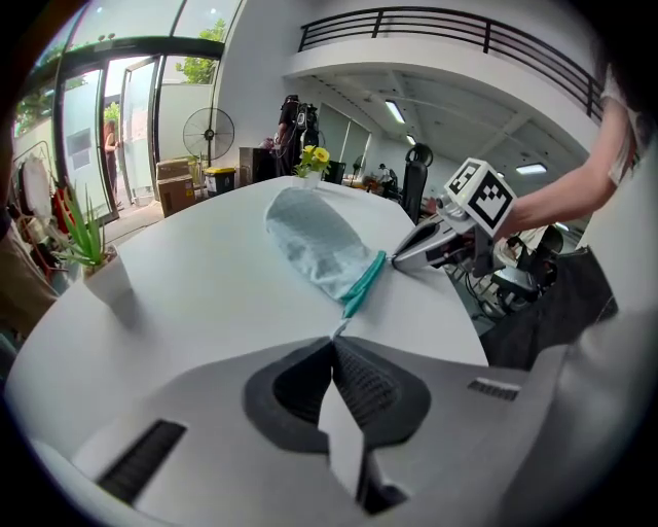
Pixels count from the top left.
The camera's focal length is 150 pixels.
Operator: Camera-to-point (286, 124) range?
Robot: ~154.8 cm
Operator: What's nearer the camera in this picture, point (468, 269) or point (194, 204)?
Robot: Point (468, 269)
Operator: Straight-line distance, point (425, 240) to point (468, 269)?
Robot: ~7.8 cm
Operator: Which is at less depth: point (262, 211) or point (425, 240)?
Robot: Point (425, 240)
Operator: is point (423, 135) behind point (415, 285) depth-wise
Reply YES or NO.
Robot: YES
